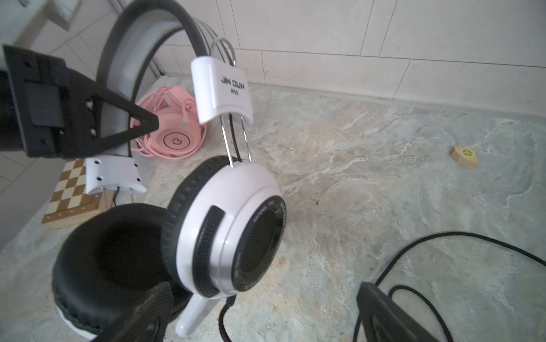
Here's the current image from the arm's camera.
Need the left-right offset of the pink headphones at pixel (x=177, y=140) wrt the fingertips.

Compared with the fingertips, the pink headphones sit off to the side by 7.0 inches left.

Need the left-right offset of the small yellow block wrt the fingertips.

Compared with the fingertips, the small yellow block sits off to the side by 13.9 inches right.

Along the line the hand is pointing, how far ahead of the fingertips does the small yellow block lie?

Along the gripper's pointing direction, the small yellow block lies ahead of the fingertips by 10.0 inches.

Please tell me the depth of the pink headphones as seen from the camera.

The camera is separated from the pink headphones by 16.1 inches.

